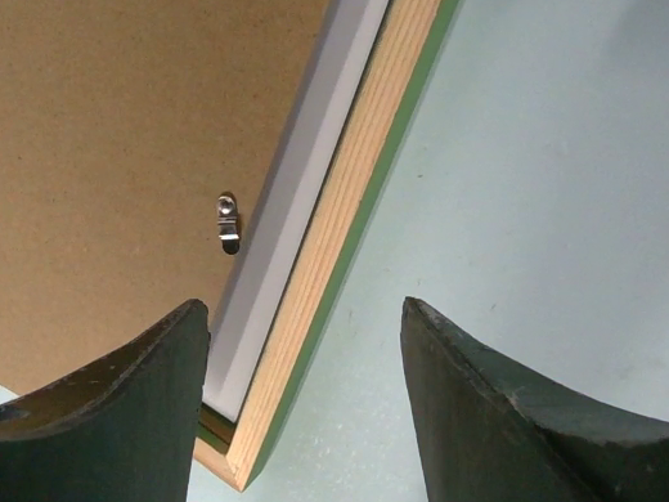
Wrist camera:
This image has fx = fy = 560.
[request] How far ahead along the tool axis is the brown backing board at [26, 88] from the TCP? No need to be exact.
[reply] 4 inches.
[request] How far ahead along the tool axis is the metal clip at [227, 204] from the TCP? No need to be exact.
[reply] 3 inches.
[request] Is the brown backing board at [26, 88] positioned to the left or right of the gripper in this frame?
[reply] Left.
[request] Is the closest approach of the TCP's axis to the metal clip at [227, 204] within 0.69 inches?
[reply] No.
